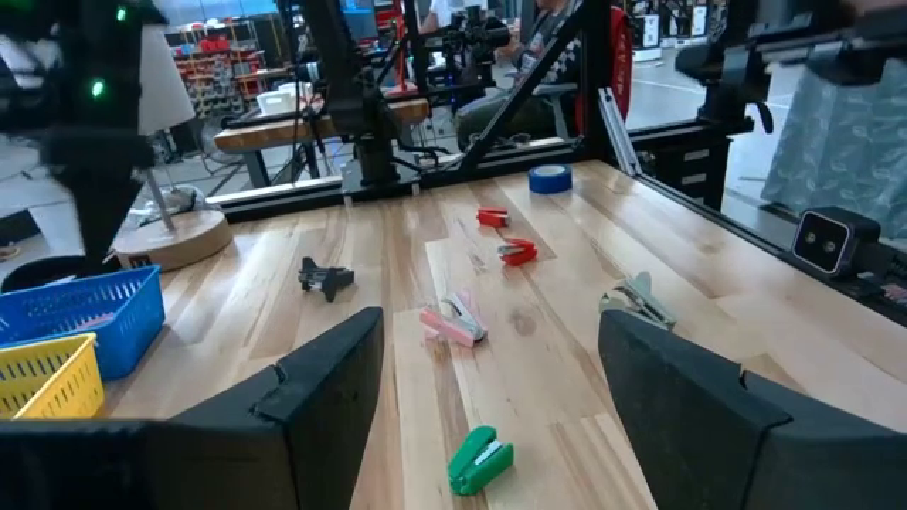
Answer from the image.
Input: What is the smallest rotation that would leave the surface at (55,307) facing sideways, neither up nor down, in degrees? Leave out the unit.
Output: 12
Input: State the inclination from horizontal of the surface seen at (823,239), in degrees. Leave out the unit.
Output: 82
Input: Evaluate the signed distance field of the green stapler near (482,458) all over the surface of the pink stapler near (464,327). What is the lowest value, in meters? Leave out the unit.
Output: 0.099
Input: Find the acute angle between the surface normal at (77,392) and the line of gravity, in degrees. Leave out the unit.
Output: 76
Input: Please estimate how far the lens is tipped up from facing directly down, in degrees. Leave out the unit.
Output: 63
